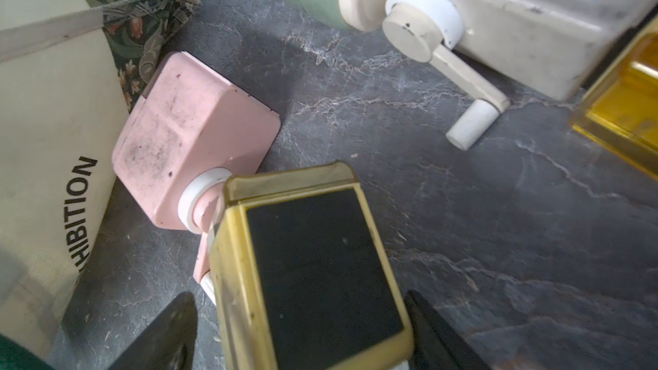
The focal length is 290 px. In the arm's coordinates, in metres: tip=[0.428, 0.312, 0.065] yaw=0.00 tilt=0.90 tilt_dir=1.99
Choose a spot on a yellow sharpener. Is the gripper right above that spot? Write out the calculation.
Yellow sharpener: at (322, 258)
Spot straight below the gripper: (302, 317)
Gap right in the image ≈ 0.015 m
Gap up in the image ≈ 0.017 m
Image right, in the arm's axes = (cos(yaw), sin(yaw)) = (cos(0.00), sin(0.00)) = (1.000, 0.000)
Image up, in the arm's axes = (-sin(yaw), cos(yaw)) = (0.000, 1.000)
Move = gap right × image right + gap up × image up = 0.015 × (1.000, 0.000) + 0.017 × (0.000, 1.000) = (0.015, 0.017) m
Goal = tip + move = (0.428, 0.312) + (0.015, 0.017) = (0.443, 0.329) m
Distance to move = √(0.015² + 0.017²) = 0.023 m
Lined up (within 0.02 m)? 0.023 ≥ 0.02, so no
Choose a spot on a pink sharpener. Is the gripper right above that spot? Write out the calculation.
Pink sharpener: at (186, 140)
Spot straight below the gripper: (302, 317)
Gap right in the image ≈ -0.059 m
Gap up in the image ≈ 0.067 m
Image right, in the arm's axes = (cos(yaw), sin(yaw)) = (cos(0.00), sin(0.00)) = (1.000, 0.000)
Image up, in the arm's axes = (-sin(yaw), cos(yaw)) = (0.000, 1.000)
Move = gap right × image right + gap up × image up = -0.059 × (1.000, 0.000) + 0.067 × (0.000, 1.000) = (-0.059, 0.067) m
Goal = tip + move = (0.428, 0.312) + (-0.059, 0.067) = (0.369, 0.379) m
Distance to move = √((-0.059)² + 0.067²) = 0.089 m
Lined up (within 0.02 m)? 0.089 ≥ 0.02, so no
